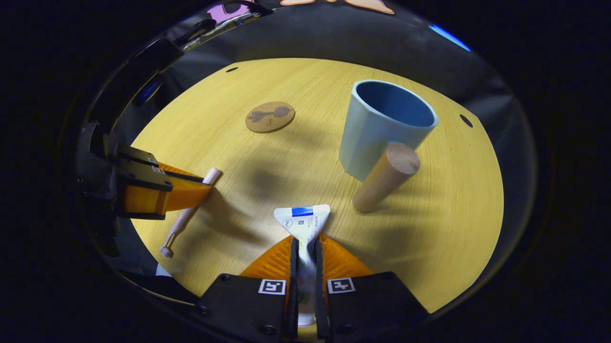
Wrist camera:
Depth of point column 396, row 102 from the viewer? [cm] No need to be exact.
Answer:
about 12 centimeters
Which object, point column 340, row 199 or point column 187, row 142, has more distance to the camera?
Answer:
point column 187, row 142
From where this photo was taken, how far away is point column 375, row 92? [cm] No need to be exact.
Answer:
about 13 centimeters
